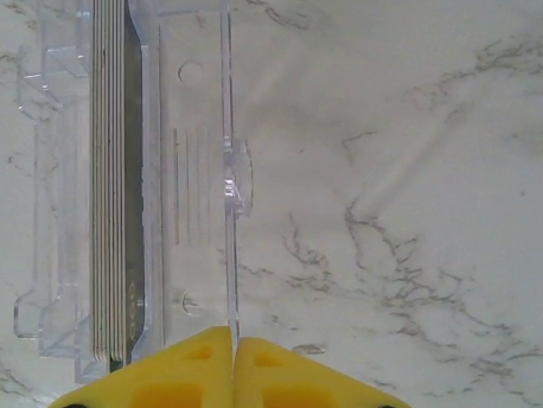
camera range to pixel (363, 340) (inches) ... 7.7
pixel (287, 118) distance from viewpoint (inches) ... 7.7
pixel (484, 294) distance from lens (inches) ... 7.5
